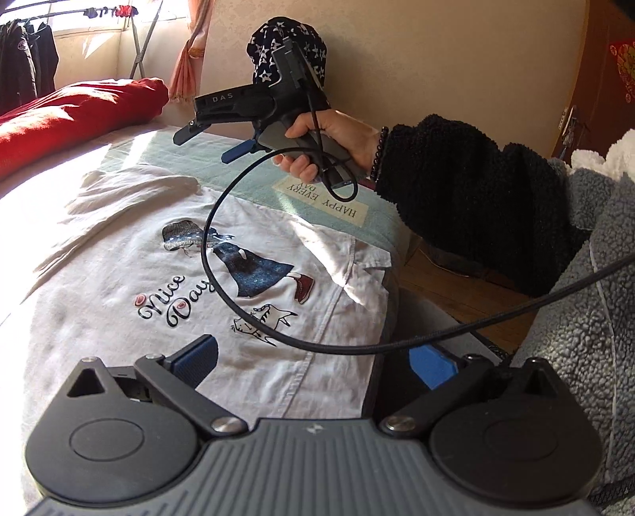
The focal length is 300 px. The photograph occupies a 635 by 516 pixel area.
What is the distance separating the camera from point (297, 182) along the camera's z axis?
0.51m

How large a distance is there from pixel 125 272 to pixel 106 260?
0.03 metres

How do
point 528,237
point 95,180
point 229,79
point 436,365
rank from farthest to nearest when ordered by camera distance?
point 229,79, point 95,180, point 528,237, point 436,365

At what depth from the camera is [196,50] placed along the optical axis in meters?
1.45

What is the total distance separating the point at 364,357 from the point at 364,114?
4.785 ft

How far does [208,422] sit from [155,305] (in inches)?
8.09

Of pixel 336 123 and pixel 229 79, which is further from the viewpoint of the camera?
pixel 229 79

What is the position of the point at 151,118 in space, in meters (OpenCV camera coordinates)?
(-0.525, -0.483, 0.763)

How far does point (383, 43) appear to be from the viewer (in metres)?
1.15

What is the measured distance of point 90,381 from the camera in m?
0.07

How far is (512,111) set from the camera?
1.08 meters

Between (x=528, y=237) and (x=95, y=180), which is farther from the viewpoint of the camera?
(x=95, y=180)

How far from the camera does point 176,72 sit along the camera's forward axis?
5.133ft

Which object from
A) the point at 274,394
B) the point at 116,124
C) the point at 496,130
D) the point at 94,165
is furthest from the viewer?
the point at 496,130

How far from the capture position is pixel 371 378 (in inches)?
9.56

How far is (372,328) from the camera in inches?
11.25

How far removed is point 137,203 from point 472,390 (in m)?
0.40

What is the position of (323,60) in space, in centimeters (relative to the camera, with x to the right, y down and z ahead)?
(4.2, -95.8, 112.4)

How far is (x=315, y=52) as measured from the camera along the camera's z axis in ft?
3.51

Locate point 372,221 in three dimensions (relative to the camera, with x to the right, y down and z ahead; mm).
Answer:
(92, -73, 461)

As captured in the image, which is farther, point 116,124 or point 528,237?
point 116,124

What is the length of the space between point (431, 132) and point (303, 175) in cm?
14.2

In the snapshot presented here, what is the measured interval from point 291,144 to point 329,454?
302 millimetres
